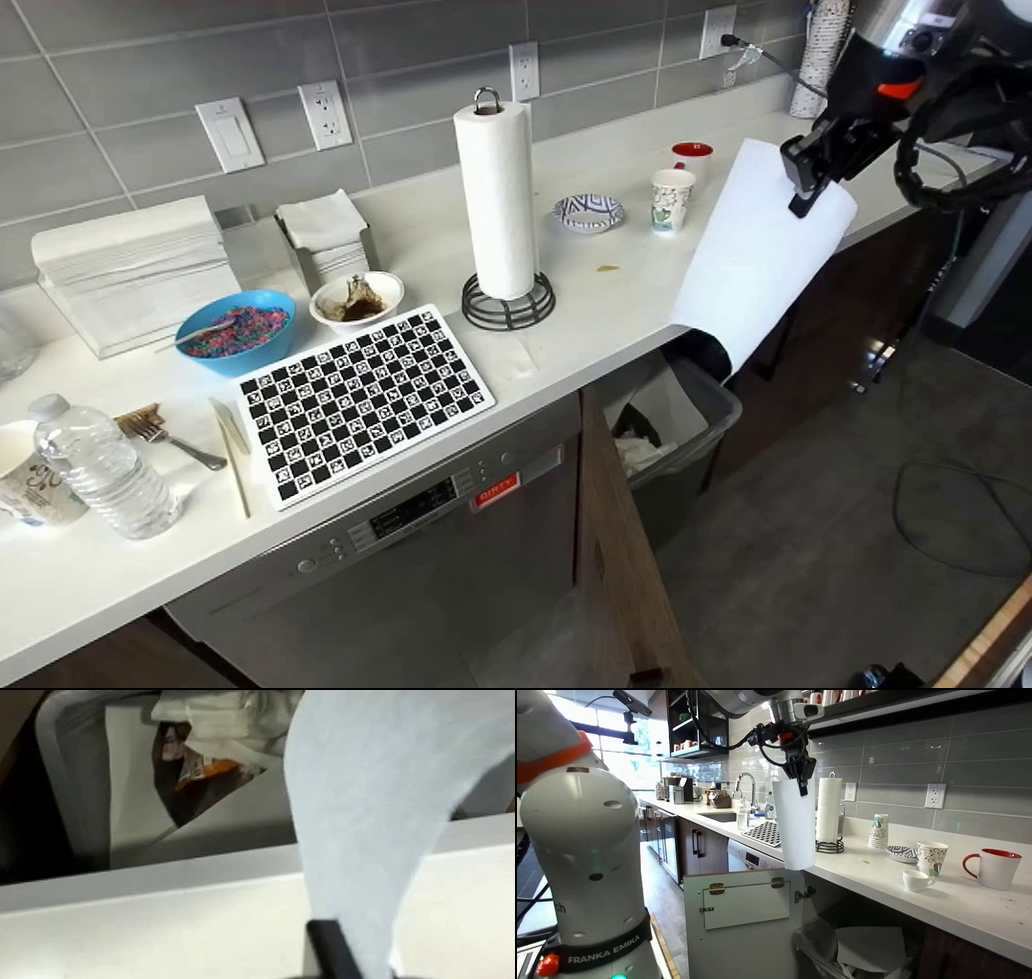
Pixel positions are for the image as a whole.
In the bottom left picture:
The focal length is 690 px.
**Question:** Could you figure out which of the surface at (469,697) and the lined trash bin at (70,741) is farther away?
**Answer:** The lined trash bin at (70,741)

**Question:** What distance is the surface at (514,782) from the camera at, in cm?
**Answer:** ~51.5 cm

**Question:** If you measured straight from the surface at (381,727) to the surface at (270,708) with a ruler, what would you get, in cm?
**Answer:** ~83.5 cm

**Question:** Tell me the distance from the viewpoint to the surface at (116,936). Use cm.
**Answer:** ~49.4 cm

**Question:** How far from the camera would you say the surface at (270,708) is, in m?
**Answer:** ~0.985 m

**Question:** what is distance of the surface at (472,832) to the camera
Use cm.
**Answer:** ~48.3 cm

